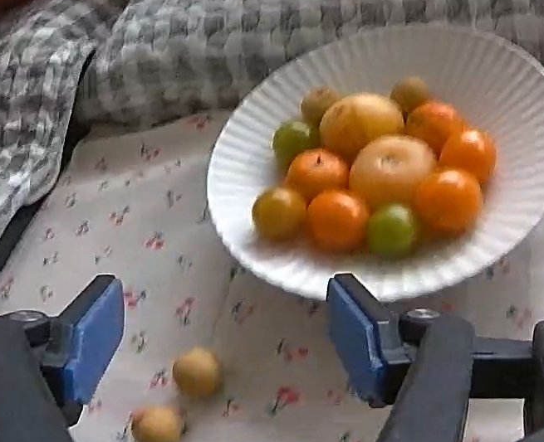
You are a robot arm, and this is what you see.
In three-dimensional space, how far apart are point (x=509, y=264) and point (x=250, y=111)?
Options: 8.5 cm | 19.2 cm | 29.0 cm | 12.8 cm
Answer:
19.2 cm
In three-dimensional space, how far apart are point (x=139, y=248) and point (x=155, y=143)?
Options: 17.0 cm | 10.2 cm
Answer:
10.2 cm
In three-dimensional space, how far apart are point (x=175, y=140) and point (x=222, y=225)?
Options: 3.5 cm | 7.3 cm | 1.7 cm | 15.1 cm
Answer:
15.1 cm
Tell me the distance from the camera to point (x=509, y=264).
Options: 81.4 cm | 19.4 cm | 50.5 cm | 31.3 cm
Answer:
31.3 cm
camera to point (x=222, y=225) distance pls
Options: 12.6 cm | 34.1 cm | 56.1 cm | 20.7 cm
Answer:
34.1 cm
Work out how far point (x=139, y=248) is from the camera's viewpoint.
Options: 41.3 cm | 62.0 cm | 27.6 cm
Answer:
41.3 cm
Give me the depth of point (x=250, y=111).
Options: 87.1 cm | 40.1 cm | 18.5 cm | 8.5 cm
Answer:
40.1 cm
What is the distance between the camera and point (x=175, y=140)?
Options: 46.9 cm | 81.6 cm
Answer:
46.9 cm
